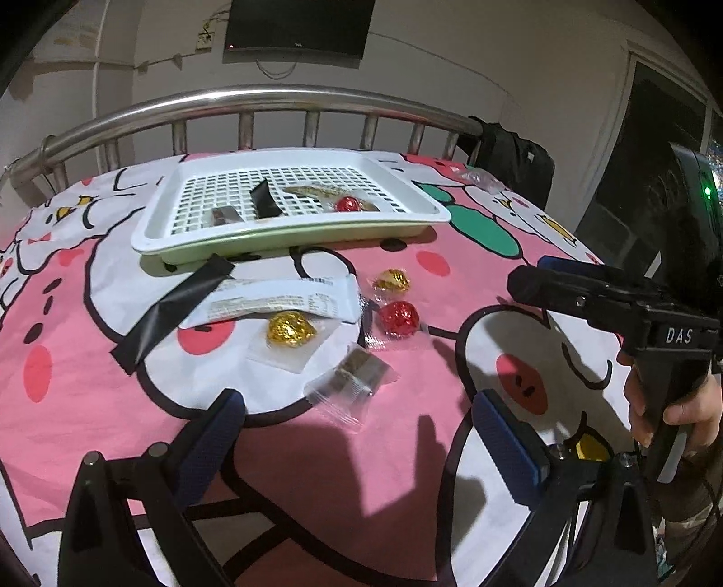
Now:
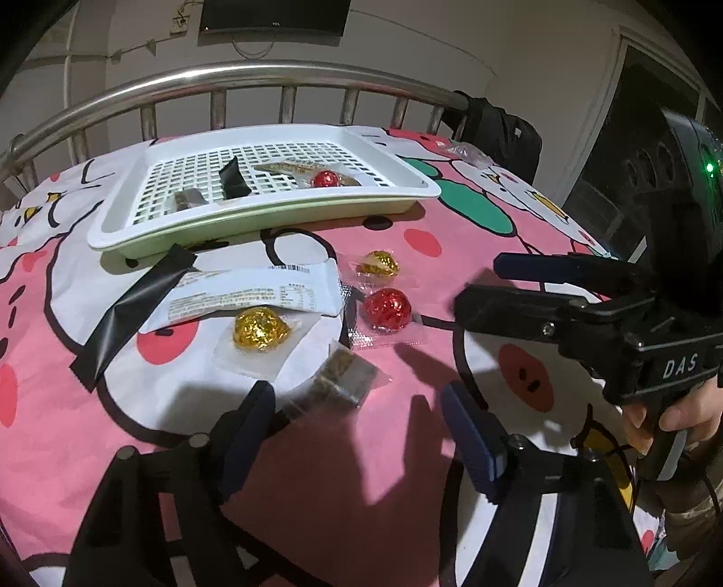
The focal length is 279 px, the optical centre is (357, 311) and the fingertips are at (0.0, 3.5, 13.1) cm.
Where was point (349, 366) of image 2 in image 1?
[365, 362]
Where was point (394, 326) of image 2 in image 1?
[404, 333]
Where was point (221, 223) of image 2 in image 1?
[255, 239]
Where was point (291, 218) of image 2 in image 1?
[317, 238]
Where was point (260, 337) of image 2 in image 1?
[291, 335]
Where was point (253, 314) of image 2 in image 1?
[286, 316]
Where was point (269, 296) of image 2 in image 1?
[299, 303]
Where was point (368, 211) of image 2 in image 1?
[384, 234]
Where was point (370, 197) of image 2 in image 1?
[387, 222]
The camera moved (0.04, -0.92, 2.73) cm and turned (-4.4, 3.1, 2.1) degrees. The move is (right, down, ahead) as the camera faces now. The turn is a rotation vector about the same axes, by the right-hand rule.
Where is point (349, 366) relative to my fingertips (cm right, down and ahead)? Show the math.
Match in image 1: (365, 362)
Lens distortion: small
With the camera's turn undone = (365, 362) rotated by (4.4, -3.1, -2.1) degrees = (351, 340)
Shift in y = 340 - 366 = -26 px
Pixels from centre = 340 - 311 = 29 px
Depth = (focal length * move down - pixels from centre * move ahead) / shift = (279 * (-0.92) - 29 * 2.73) / (-26) = (-256.68 - 79.17) / (-26) = -335.85 / (-26) = 12.9 cm
Right of the camera = (x - centre x) * depth / focal length = (349 - 357) * 12.9 / 279 = -0.4 cm
Down from the camera = (y - centre y) * depth / focal length = (366 - 311) * 12.9 / 279 = 2.5 cm
From the fingertips = (right, down, depth) - fingertips = (-0.4, 2.5, 12.9) - (0.0, 3.5, 13.1) = (-0.4, -1.0, -0.2) cm
Between the fingers? yes
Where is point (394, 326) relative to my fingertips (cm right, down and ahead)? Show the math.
Match in image 1: (404, 333)
Lens distortion: small
With the camera's turn undone = (404, 333) rotated by (4.4, -3.1, -2.1) degrees = (389, 310)
Shift in y = 310 - 326 = -16 px
Pixels from centre = 310 - 311 = -1 px
Depth = (focal length * move down - pixels from centre * move ahead) / shift = (279 * (-0.92) - (-1) * 2.73) / (-16) = (-256.68 - (-2.73)) / (-16) = -253.95 / (-16) = 15.9 cm
Right of the camera = (x - centre x) * depth / focal length = (394 - 357) * 15.9 / 279 = 2.1 cm
Down from the camera = (y - centre y) * depth / focal length = (326 - 311) * 15.9 / 279 = 0.9 cm
From the fingertips = (right, down, depth) - fingertips = (2.1, 0.9, 15.9) - (0.0, 3.5, 13.1) = (2.1, -2.6, 2.8) cm
Between the fingers? no
